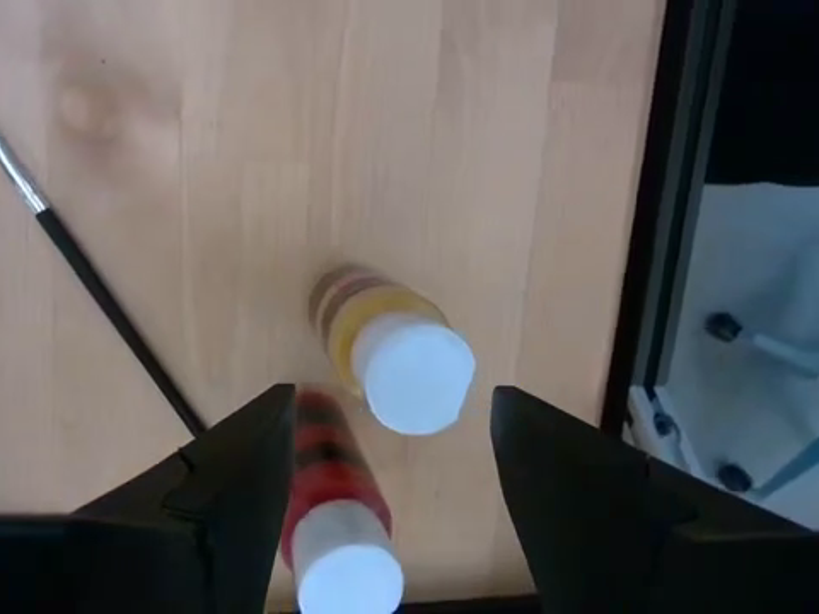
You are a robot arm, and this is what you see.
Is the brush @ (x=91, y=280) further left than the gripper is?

yes

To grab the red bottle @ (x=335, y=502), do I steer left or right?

left

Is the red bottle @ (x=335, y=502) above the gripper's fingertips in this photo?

no

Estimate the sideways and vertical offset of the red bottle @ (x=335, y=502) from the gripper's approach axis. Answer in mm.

12 mm to the left, then 46 mm down

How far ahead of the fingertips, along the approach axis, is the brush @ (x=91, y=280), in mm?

about 96 mm

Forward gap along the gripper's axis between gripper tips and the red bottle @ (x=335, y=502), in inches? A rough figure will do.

about 1 in

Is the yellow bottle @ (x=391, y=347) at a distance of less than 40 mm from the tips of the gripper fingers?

yes

